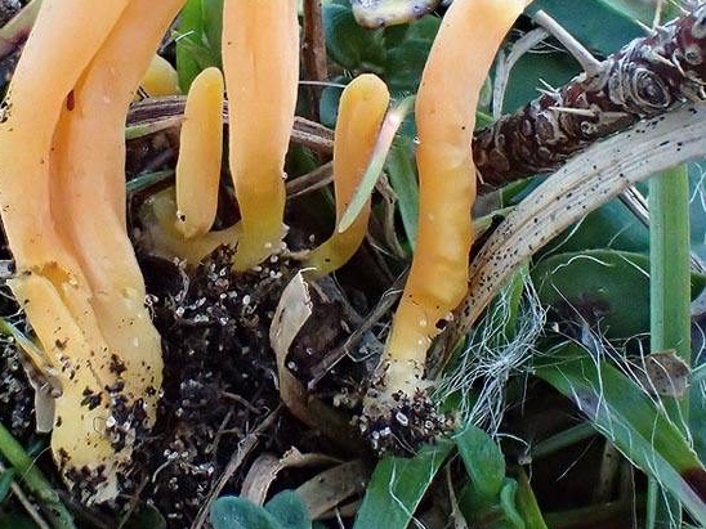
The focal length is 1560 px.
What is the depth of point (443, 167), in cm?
11.6
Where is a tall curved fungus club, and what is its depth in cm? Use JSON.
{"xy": [92, 176], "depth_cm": 11.6}
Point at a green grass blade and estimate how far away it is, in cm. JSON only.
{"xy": [669, 340], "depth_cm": 12.4}
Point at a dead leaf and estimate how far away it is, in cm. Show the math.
Position in the image: (289, 381)
Edge pixels: (282, 291), (329, 439)
Span in pixels = sqrt((329 - 282)^2 + (439 - 291)^2) = 155 px
Actual span: about 1.2 cm
Distance = focal length * actual span / span in pixels = 1560 * 1.2 / 155 = 12.1 cm
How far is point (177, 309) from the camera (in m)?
0.12
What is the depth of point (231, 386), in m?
0.12
